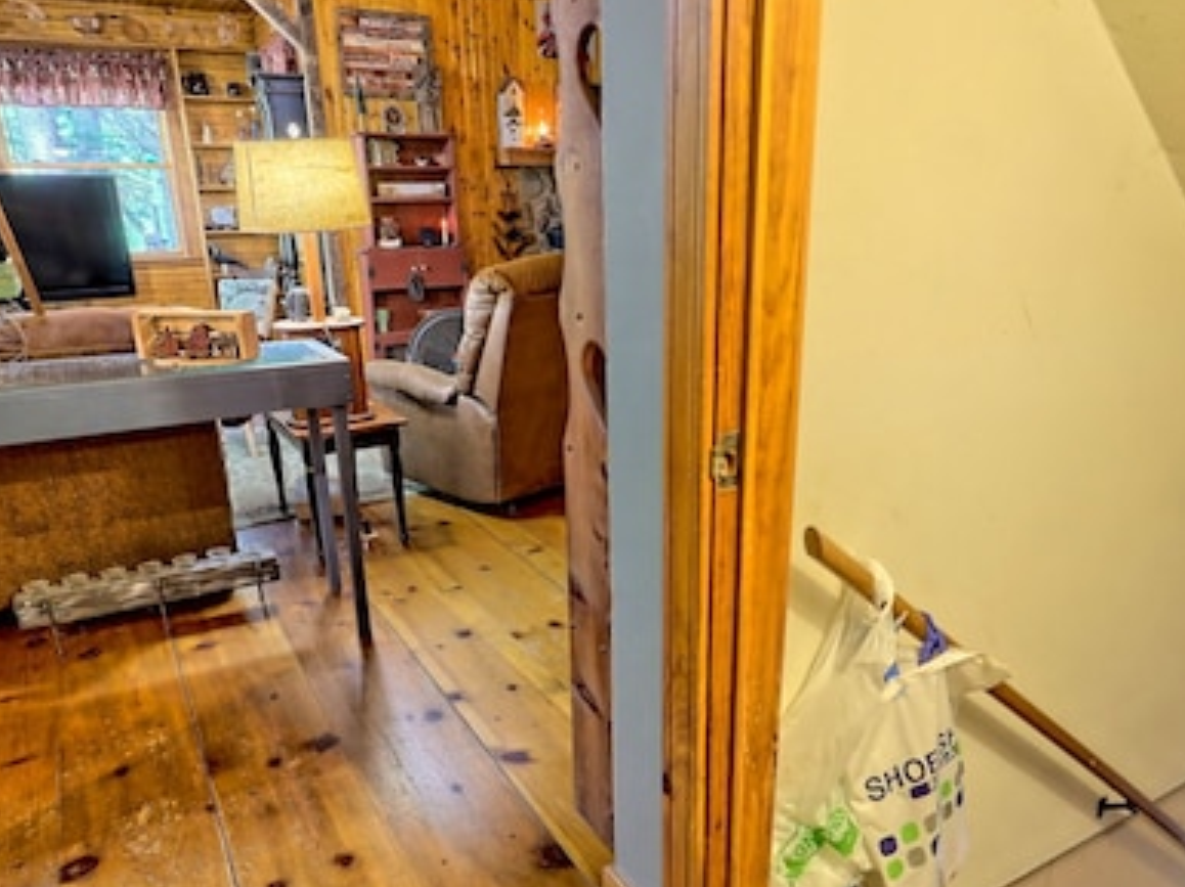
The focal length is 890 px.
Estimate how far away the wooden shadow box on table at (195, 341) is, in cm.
227.3
